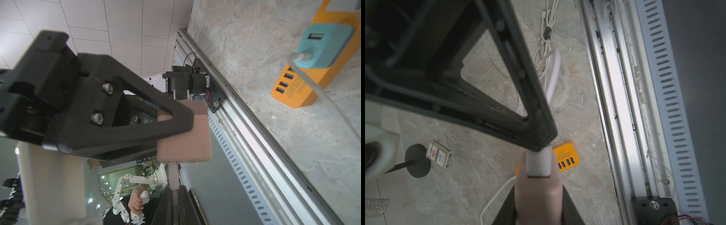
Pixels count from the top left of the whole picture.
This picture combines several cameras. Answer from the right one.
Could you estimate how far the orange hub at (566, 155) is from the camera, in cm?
28.9 cm or so.
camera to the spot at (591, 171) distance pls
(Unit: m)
Somewhere near 0.291 m.
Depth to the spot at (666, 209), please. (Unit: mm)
The camera is 243 mm from the spot at (666, 209).
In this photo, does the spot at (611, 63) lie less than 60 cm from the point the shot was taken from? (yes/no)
Yes.
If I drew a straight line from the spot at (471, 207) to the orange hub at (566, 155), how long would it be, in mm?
339 mm
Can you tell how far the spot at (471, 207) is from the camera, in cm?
Somewhere near 38.8 cm.
